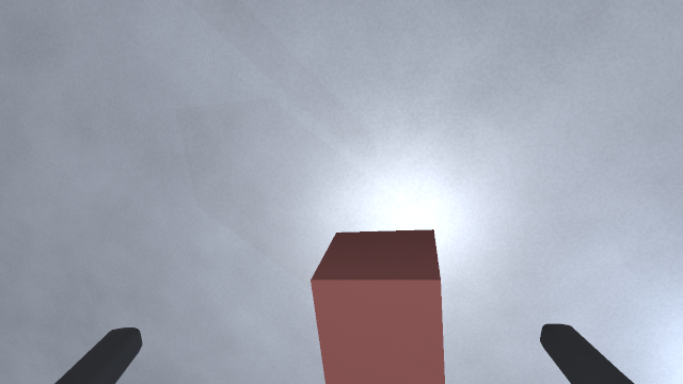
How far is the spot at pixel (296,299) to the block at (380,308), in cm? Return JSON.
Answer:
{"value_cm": 4.9}
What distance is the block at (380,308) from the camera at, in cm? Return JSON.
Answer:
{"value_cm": 8.7}
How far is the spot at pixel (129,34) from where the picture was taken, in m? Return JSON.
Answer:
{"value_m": 0.113}
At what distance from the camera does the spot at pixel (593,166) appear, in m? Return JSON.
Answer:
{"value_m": 0.098}
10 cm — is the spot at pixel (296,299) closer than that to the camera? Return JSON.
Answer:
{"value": false}
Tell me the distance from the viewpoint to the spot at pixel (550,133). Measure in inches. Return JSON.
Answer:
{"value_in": 3.8}
